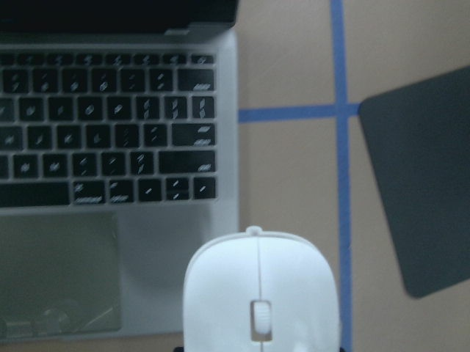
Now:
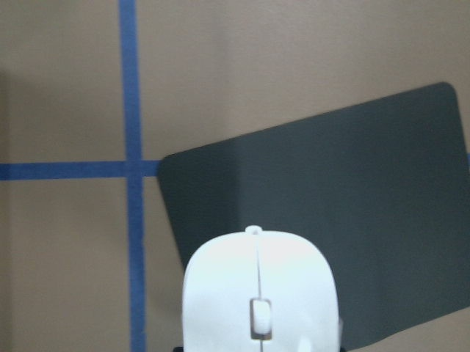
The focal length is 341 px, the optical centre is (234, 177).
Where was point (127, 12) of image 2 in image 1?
out of view
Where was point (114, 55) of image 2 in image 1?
[325, 20]
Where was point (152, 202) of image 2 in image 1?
[355, 138]
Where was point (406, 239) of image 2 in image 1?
out of view
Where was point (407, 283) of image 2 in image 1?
out of view
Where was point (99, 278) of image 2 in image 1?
[315, 201]
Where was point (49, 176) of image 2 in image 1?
[277, 118]
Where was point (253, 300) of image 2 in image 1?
moved
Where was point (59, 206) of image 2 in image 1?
[284, 142]
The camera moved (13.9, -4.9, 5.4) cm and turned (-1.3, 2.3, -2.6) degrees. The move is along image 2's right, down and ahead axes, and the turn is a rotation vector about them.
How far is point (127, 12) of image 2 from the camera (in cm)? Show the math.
In image 1: out of view, so can't triangulate
Depth ≈ 20.7 cm
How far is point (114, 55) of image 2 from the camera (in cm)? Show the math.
In image 1: (325, 20)
Lens distortion: small
Corrected for the turn = (325, 20) rotated by (1.3, -2.3, 2.6) degrees = (319, 16)
Parallax in x = 319 - 114 = 205 px
Pixels from centre = 319 - 234 = 85 px
Depth = (focal length * move right - pixels from centre * move ahead) / parallax = (341 * 13.9 - 85 * 5.4) / 205 = (4739.9 - 459) / 205 = 4280.9 / 205 = 20.9 cm
